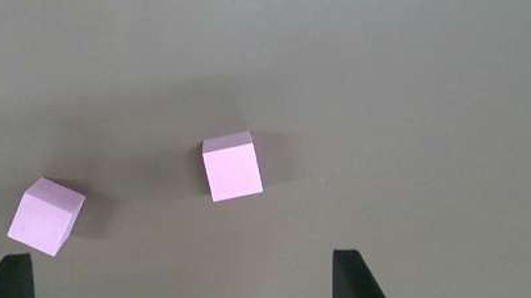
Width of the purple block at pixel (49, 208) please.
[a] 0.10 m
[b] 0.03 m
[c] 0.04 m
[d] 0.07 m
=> [d] 0.07 m
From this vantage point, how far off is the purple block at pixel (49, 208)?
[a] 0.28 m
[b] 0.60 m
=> [b] 0.60 m
